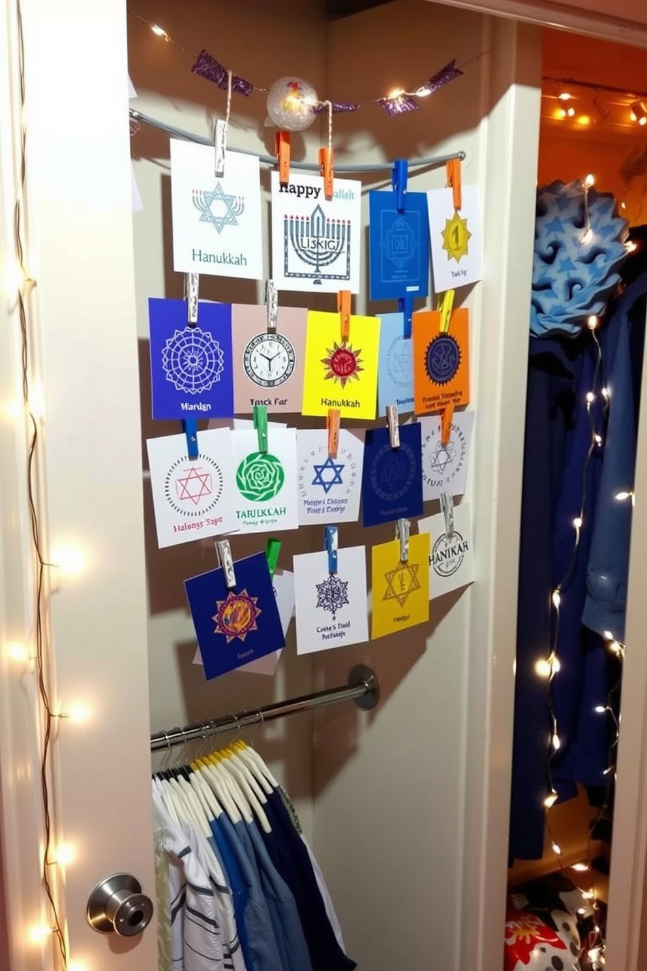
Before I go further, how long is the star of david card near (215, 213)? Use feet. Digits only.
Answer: 0.5
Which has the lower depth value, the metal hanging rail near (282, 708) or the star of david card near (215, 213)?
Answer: star of david card
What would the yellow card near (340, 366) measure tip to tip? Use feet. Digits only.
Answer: 0.4
